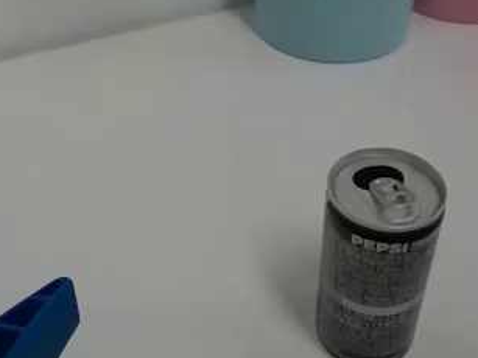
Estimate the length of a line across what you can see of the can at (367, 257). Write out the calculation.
Physical size ≈ 5.0 cm
Edges: (321, 253), (431, 264)
Size in pixels = √((431 − 321)² + (264 − 253)²) = 111 px
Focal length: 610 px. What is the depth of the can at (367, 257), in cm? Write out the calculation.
Distance = focal length × physical size ÷ size in pixels = 610 × 5.0 ÷ 111 = 27.5 cm
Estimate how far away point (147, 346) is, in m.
0.31
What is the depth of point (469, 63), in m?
0.56
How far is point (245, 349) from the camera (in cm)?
31.3
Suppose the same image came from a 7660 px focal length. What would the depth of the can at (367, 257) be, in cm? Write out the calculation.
Distance = focal length × physical size ÷ size in pixels = 7660 × 5.0 ÷ 111 = 345.0 cm
